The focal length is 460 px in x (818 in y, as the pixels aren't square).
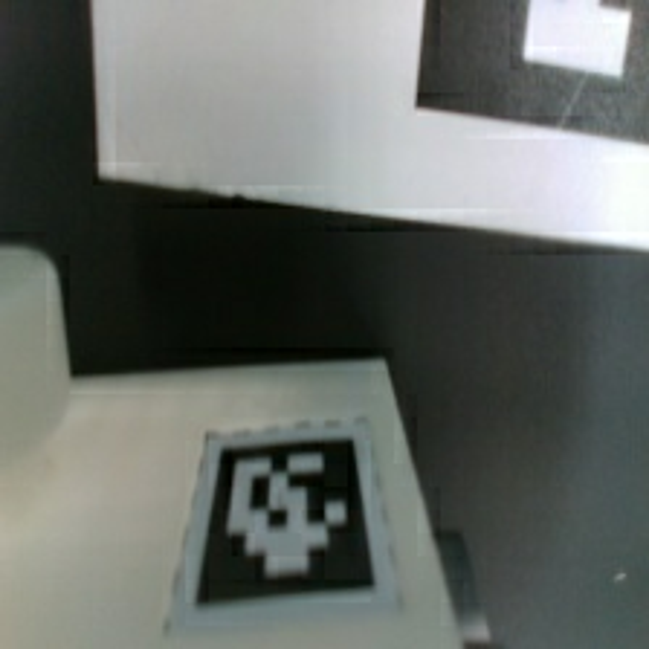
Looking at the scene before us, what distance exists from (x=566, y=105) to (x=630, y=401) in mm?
39

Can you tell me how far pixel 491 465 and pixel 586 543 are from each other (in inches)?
1.01

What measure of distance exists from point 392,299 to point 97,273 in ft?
0.173

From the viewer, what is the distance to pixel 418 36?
0.252ft

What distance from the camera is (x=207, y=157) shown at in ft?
0.255

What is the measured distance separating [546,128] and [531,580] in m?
0.055

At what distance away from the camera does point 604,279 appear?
8.8cm

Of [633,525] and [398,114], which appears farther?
[633,525]

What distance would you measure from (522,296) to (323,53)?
0.046 m

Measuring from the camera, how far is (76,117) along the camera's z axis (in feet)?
0.247

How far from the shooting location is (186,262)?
81 mm

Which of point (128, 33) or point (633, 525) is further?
point (633, 525)

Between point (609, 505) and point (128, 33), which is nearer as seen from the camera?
point (128, 33)

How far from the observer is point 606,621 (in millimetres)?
104

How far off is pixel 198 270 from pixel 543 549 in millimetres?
79

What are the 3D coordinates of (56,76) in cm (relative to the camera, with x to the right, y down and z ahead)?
(-4.4, -2.2, 7.4)

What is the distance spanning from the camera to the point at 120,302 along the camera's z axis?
8.2 centimetres

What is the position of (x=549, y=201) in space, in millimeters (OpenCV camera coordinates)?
(40, -12, 84)

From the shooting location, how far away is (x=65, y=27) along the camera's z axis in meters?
0.073

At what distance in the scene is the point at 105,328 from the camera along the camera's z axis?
0.082 metres

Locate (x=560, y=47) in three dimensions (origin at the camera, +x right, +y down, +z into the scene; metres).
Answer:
(0.040, -0.026, 0.079)
